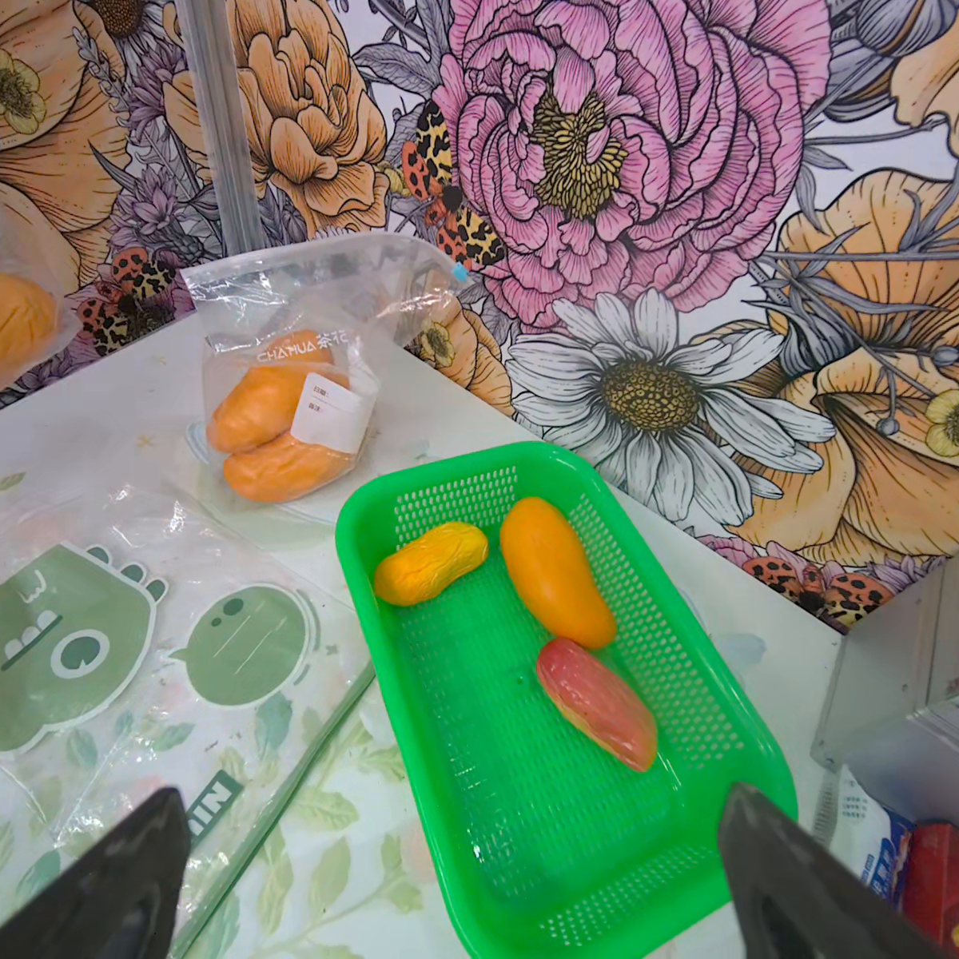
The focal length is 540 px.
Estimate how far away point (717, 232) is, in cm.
44.6
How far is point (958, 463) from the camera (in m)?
0.433
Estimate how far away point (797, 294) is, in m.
0.437
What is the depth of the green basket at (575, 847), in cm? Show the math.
Physical size ≈ 26.0 cm
Edge pixels: (400, 750), (717, 652)
Apparent size = √((717 − 400)² + (750 − 652)²) = 332 px
Distance from the camera = focal length × physical size / apparent size = 540 × 26.0 / 332 = 42.3 cm
